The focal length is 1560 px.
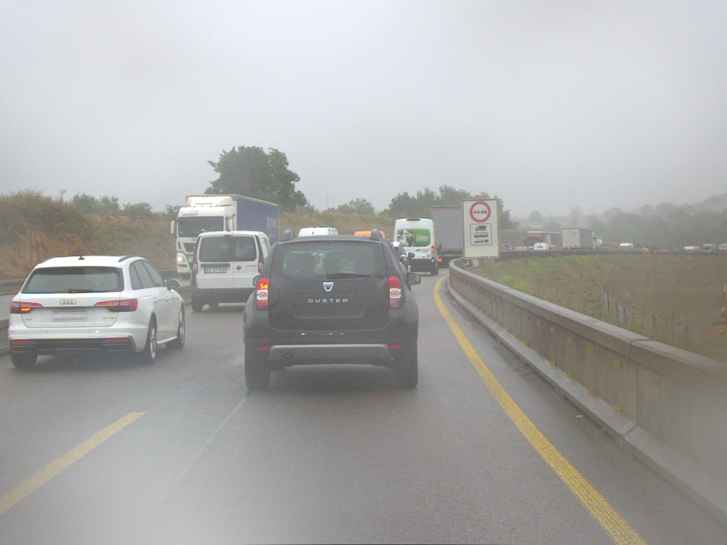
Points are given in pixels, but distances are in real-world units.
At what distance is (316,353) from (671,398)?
5.83 meters

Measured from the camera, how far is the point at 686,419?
9508 mm

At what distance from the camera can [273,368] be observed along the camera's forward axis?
50.8ft

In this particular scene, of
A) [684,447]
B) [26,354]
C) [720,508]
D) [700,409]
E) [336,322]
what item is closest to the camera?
[720,508]

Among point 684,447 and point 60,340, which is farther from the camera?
point 60,340

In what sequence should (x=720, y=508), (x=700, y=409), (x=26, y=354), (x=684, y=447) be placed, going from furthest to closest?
(x=26, y=354) > (x=684, y=447) > (x=700, y=409) > (x=720, y=508)

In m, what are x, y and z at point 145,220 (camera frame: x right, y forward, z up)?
(-2.66, 18.94, 0.63)

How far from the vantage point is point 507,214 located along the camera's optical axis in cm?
5277

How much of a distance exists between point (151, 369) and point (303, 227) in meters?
4.31

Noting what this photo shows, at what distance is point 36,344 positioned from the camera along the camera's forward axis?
18.9 metres

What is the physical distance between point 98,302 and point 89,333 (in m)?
0.39

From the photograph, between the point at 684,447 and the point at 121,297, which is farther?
the point at 121,297

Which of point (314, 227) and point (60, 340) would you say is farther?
point (60, 340)

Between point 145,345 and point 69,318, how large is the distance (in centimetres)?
97

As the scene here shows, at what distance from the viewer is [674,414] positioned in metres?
8.65

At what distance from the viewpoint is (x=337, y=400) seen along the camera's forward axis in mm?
15344

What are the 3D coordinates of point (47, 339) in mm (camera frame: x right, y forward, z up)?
(-3812, 18827, -799)

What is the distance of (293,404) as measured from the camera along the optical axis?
1528 cm

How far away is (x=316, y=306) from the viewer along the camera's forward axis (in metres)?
15.4

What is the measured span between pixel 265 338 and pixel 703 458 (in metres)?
7.15

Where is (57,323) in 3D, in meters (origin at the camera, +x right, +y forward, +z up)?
(-3.71, 18.85, -0.61)

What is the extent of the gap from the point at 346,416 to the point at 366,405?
0.22 metres

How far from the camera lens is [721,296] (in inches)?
339
